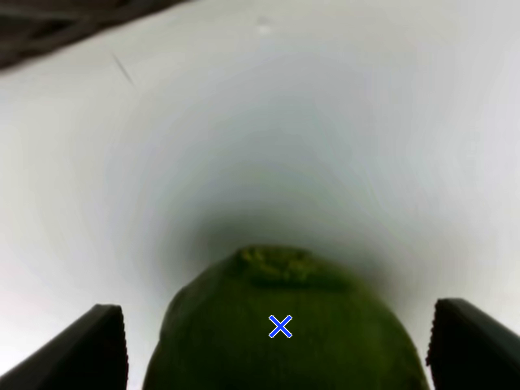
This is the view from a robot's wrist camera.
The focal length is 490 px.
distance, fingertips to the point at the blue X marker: 2.2 centimetres
